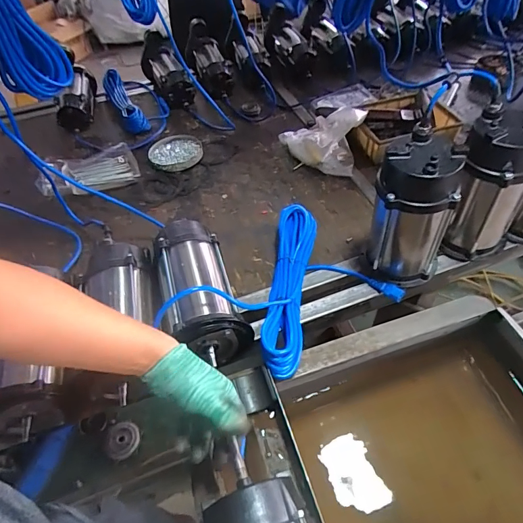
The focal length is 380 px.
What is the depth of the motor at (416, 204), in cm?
65.7
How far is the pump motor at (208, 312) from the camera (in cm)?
66.9
